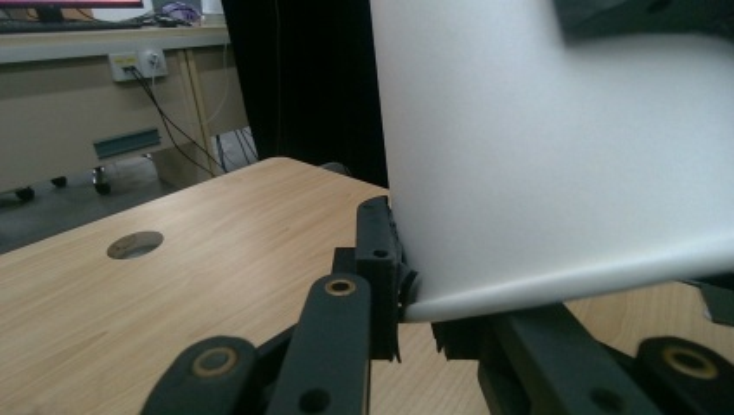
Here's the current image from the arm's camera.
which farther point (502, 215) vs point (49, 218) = point (49, 218)
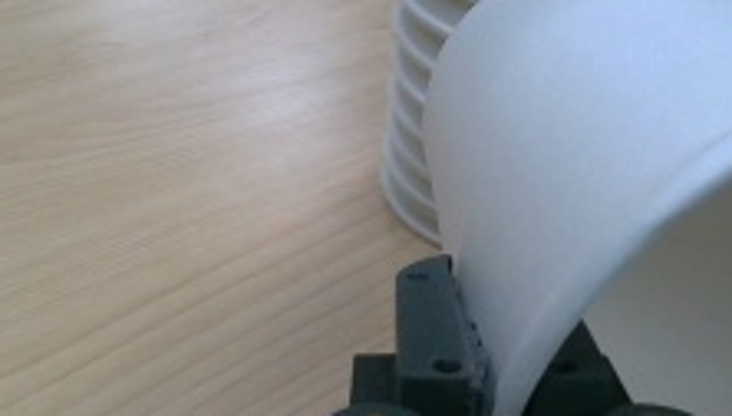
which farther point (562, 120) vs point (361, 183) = point (361, 183)
